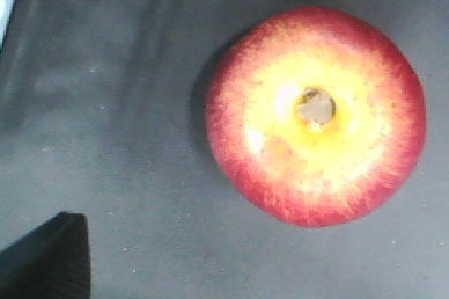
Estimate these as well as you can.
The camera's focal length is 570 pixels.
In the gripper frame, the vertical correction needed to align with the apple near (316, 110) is 5 mm up.
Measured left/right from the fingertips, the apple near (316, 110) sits 6 mm to the right.
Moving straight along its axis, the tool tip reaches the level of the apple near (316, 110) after 73 mm.
